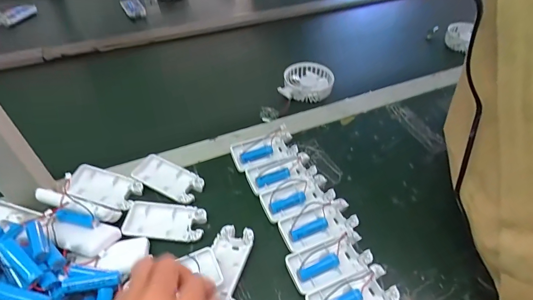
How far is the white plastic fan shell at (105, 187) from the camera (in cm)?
43.2
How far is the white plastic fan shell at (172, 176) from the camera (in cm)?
44.8
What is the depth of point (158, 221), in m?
0.399
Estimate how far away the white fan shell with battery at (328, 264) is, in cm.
37.0
